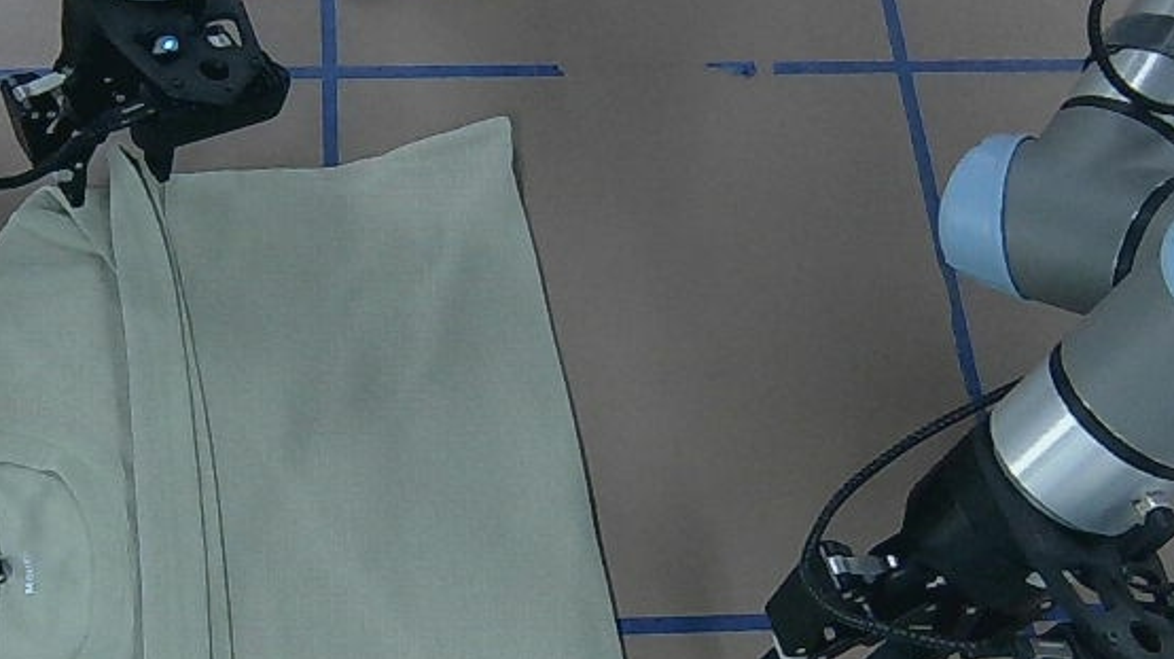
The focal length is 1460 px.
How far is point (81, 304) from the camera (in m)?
0.913
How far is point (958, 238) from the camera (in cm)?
72.8
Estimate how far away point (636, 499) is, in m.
0.880
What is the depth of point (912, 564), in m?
0.654
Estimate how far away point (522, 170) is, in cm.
96.6
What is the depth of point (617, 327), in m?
0.926
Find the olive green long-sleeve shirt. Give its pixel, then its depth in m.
(280, 634), 0.825 m
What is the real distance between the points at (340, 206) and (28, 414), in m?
0.230
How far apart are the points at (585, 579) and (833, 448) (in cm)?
18.2
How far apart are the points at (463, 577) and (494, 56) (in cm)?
38.7
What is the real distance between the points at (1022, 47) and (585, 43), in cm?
31.2
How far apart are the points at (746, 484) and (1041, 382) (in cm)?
29.5
